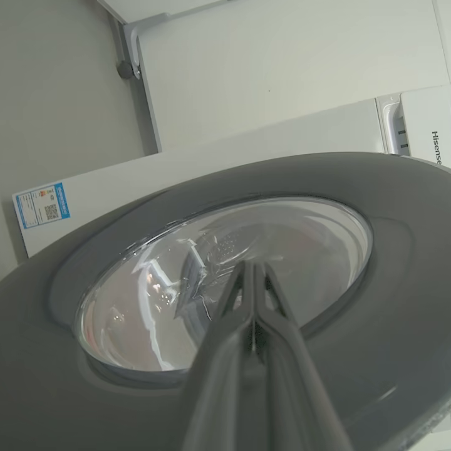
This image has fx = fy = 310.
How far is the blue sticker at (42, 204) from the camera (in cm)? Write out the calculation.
Real size ≈ 8.8 cm
Edges: (18, 211), (65, 199)
Size in the image = √((65 − 18)² + (211 − 199)²) = 49 px
Distance from the camera = focal length × real size / size in the image = 310 × 8.8 / 49 = 55.7 cm
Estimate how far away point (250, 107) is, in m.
1.037
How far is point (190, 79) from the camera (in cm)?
105.5
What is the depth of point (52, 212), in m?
0.552
